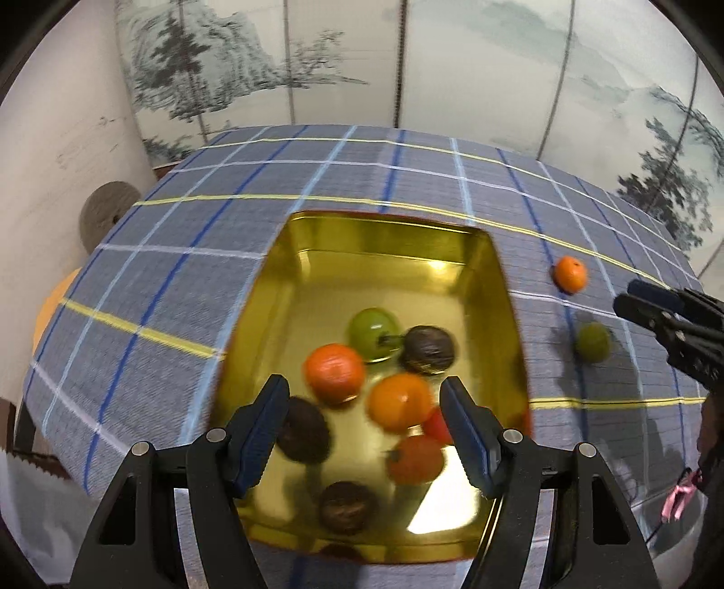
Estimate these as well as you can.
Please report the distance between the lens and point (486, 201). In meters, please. 0.331 meters
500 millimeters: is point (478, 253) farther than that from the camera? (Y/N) N
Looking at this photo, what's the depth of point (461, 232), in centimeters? 22.3 centimeters
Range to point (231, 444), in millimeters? 69 millimeters
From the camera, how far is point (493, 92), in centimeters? 57.9 centimeters
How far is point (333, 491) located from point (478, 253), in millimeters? 219 millimeters
